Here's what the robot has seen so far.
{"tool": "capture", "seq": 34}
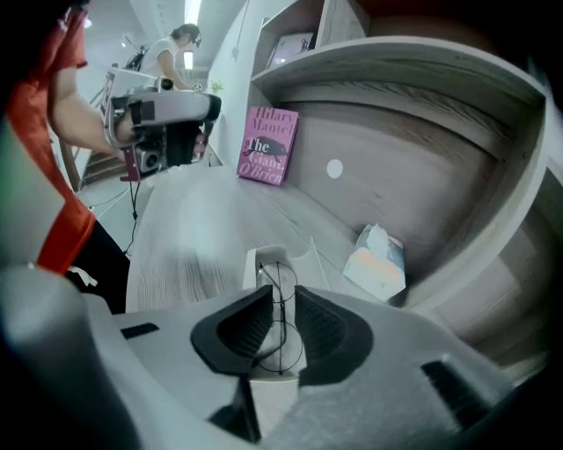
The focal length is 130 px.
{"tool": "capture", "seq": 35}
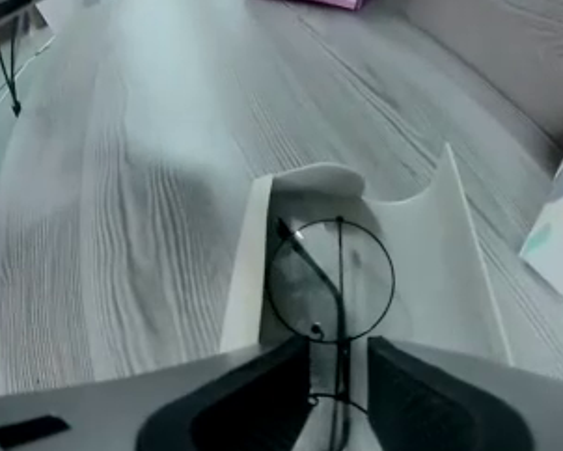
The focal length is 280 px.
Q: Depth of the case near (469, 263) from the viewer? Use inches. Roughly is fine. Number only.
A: 5
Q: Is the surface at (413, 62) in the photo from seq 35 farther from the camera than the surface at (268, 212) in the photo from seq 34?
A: No.
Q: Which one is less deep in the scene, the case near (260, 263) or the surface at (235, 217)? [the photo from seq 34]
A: case near (260, 263)
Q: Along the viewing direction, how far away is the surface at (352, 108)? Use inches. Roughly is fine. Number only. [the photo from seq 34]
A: 9
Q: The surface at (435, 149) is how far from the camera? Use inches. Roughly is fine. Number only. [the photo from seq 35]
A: 7
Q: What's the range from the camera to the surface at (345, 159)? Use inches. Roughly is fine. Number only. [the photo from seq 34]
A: 11
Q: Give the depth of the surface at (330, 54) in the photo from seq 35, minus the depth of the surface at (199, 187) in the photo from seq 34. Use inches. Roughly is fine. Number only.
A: -5
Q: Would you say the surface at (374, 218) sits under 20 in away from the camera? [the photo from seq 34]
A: Yes.
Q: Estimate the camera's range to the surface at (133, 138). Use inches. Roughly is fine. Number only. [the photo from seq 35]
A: 8
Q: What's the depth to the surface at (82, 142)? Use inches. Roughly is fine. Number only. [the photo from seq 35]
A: 8
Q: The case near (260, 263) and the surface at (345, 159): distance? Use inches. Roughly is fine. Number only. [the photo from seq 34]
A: 12
